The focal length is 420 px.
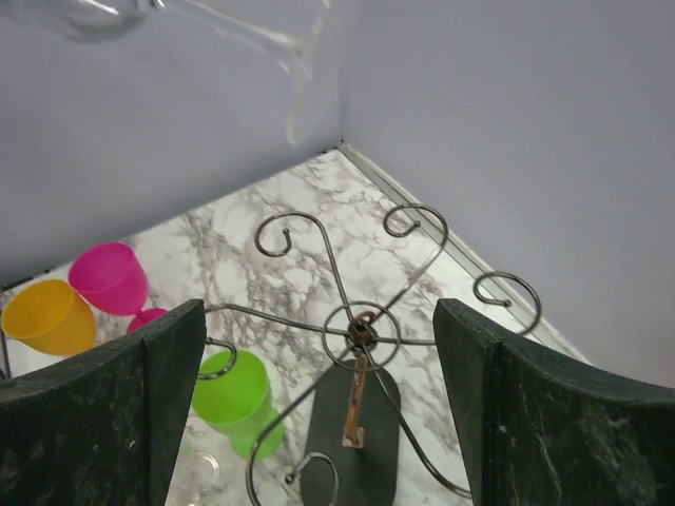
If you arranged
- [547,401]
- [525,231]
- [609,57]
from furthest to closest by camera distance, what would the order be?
[525,231] → [609,57] → [547,401]

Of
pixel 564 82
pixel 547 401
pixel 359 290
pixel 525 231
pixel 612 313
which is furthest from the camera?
pixel 359 290

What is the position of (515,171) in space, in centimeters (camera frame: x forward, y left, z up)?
(59.1, -25.1, 12.0)

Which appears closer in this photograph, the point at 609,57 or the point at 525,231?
the point at 609,57

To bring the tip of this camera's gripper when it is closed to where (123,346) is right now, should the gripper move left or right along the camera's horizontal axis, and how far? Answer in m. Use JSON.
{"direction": "left", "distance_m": 0.044}

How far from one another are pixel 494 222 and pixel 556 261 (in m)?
0.12

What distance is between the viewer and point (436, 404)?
0.58 meters

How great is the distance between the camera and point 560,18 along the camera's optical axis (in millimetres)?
445

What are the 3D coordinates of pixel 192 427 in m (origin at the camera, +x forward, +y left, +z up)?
(0.568, 0.203, -0.238)

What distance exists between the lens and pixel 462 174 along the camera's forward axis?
0.69 meters

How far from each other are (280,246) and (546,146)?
46.2 centimetres

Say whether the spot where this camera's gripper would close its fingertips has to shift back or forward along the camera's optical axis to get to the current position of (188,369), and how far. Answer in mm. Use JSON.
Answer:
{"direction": "back", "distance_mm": 19}

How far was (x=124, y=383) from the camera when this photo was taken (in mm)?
90

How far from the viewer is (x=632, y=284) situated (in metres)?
0.51

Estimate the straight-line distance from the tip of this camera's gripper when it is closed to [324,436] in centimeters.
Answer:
45.0

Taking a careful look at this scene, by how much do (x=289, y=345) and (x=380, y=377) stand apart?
0.15 meters

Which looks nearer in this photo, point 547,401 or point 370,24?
point 547,401

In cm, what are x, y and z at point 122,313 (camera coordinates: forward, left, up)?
(56.8, 29.8, -8.1)

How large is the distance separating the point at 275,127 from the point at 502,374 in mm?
847

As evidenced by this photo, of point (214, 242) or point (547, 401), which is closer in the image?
point (547, 401)

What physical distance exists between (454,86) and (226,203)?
0.48m

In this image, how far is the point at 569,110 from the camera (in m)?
0.48

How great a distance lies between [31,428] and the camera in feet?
0.20

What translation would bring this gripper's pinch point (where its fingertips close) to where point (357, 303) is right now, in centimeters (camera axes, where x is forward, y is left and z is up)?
(52.3, -3.5, -5.9)

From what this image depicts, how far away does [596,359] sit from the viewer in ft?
2.01

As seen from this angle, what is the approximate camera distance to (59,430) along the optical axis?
0.225 ft

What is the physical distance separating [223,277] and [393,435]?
38.6cm
